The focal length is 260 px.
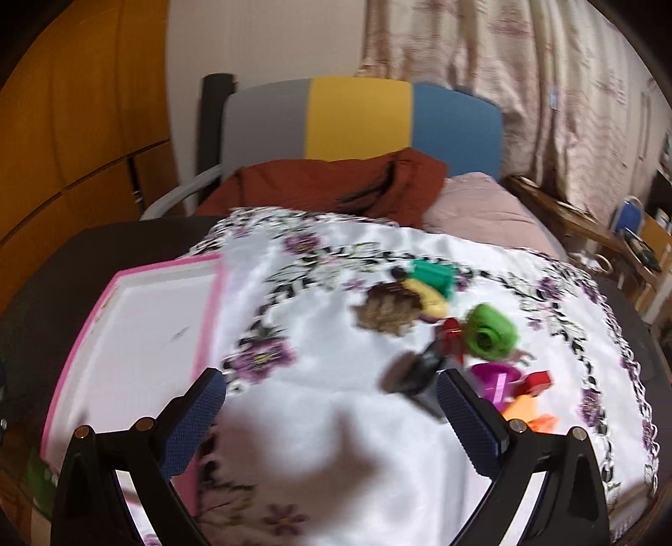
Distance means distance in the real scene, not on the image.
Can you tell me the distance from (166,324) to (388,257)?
12.46 inches

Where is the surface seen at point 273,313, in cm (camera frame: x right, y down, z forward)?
(-6.3, 2.2, 28.0)

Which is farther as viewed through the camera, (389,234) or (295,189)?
(295,189)

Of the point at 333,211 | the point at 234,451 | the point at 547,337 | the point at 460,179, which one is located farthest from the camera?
the point at 460,179

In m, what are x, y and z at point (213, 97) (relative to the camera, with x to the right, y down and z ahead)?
(-0.533, -0.895, 0.835)

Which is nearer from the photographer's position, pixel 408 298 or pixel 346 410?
pixel 346 410

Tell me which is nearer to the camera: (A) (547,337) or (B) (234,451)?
(B) (234,451)

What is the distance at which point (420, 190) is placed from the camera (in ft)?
1.979

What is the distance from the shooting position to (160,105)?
0.892 m

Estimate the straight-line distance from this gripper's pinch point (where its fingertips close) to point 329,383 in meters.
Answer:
0.100

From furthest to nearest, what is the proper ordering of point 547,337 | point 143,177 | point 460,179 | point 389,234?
point 143,177 > point 460,179 > point 389,234 > point 547,337

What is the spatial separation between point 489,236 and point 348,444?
0.536 m

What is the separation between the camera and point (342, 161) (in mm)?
772

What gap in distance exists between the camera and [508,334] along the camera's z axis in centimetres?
21.3

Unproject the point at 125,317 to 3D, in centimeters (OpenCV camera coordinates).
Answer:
(-27.6, 3.2, 26.6)

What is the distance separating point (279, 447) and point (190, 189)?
90.6 centimetres

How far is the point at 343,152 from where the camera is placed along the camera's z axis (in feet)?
2.724

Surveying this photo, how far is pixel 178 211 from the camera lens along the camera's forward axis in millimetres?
1285

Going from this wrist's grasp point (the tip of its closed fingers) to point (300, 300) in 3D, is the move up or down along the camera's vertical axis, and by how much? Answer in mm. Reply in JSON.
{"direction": "up", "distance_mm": 29}

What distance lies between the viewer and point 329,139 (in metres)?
0.817

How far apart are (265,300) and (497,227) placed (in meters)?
0.545

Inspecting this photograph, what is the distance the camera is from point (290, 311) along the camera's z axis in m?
0.284

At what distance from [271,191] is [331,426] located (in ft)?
2.133

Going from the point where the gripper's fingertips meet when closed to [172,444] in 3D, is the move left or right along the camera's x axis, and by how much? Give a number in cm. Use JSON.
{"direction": "left", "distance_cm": 4.9}

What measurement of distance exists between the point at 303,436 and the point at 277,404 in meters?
0.036

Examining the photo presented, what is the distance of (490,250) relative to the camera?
16.35 inches

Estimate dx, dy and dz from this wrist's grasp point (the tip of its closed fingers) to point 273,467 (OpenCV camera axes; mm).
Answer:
(-43, 93, 29)
